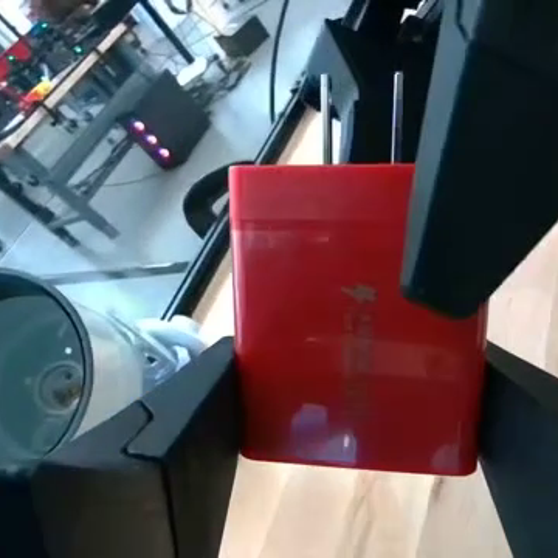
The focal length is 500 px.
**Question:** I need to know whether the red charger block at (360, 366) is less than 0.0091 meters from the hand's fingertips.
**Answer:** No.

